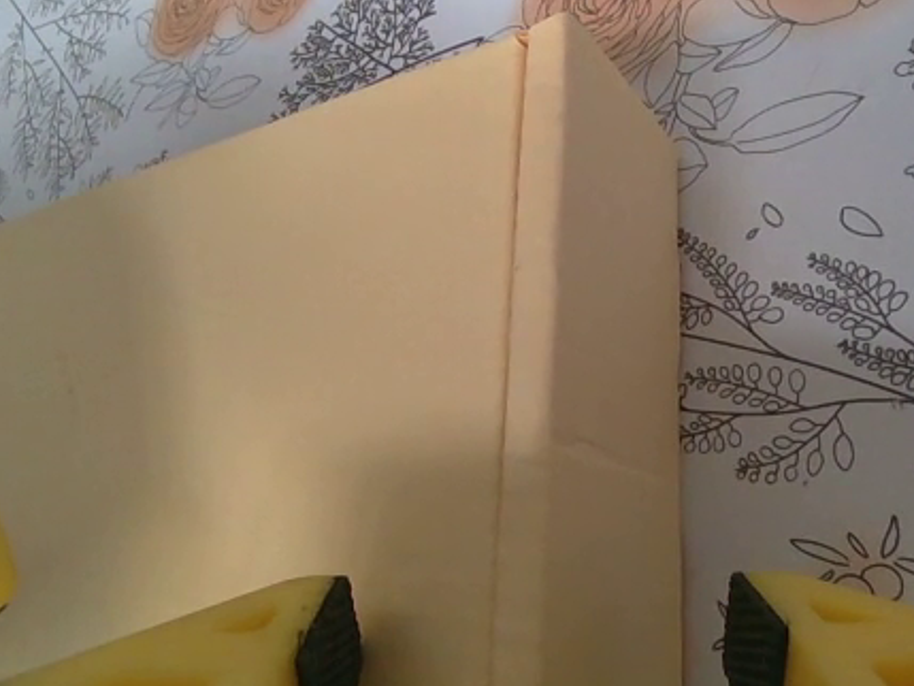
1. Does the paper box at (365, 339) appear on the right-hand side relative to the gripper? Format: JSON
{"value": false}
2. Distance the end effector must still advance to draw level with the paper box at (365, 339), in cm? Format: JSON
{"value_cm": 2.5}
